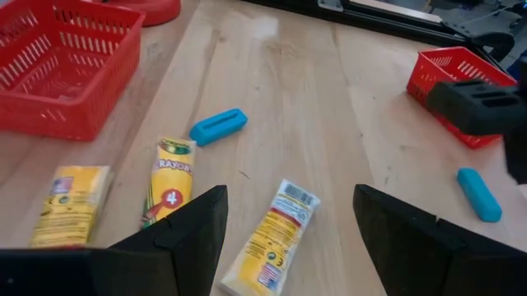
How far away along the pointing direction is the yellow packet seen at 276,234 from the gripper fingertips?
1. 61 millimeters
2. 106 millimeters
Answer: 1. 61 millimeters
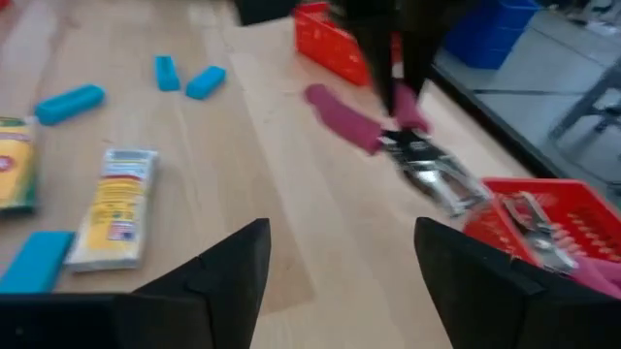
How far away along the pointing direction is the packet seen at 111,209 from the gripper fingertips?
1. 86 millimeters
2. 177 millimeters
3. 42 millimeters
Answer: 1. 86 millimeters
